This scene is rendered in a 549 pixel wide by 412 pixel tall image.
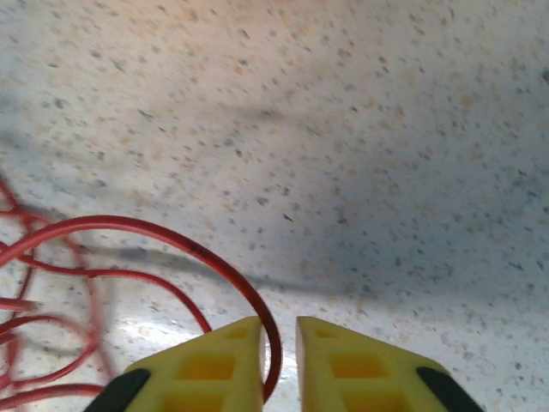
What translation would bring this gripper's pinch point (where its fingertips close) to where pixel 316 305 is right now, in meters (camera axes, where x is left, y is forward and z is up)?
(-0.015, 0.040, -0.003)

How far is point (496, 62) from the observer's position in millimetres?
119

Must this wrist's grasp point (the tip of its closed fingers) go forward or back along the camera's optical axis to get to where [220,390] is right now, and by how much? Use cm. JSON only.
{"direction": "back", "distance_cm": 3.5}

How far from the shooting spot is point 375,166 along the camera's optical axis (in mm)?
127

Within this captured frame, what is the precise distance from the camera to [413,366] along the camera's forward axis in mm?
64

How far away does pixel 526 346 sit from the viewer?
4.85 inches

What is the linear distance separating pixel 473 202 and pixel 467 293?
0.03 metres

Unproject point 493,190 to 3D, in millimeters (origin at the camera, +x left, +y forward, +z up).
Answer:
(-80, 122, 7)

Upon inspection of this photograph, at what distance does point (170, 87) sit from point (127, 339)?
0.355 feet

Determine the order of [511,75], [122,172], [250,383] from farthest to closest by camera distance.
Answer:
[122,172], [511,75], [250,383]

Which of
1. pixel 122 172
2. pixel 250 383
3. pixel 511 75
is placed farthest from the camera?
pixel 122 172

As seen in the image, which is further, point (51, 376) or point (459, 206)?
point (51, 376)

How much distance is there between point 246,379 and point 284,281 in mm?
74

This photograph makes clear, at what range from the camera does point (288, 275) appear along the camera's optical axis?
134 mm

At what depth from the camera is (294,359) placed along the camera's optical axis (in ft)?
0.44

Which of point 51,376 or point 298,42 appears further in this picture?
point 51,376

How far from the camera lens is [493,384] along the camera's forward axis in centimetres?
12.6

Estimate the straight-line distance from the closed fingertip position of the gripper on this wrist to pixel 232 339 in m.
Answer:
0.02

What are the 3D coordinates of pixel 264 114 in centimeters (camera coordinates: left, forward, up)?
(0.4, 13.1, 3.7)

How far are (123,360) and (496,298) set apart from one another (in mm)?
154

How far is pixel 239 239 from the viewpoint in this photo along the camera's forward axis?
13.5cm

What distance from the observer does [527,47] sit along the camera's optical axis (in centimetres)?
11.7

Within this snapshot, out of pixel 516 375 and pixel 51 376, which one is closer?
pixel 516 375

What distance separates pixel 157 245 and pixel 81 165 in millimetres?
48

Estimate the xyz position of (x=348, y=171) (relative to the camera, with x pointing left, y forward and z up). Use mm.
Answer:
(-28, 128, 15)

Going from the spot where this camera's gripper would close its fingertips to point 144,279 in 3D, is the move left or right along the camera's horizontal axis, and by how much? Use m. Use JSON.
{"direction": "left", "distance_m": 0.057}
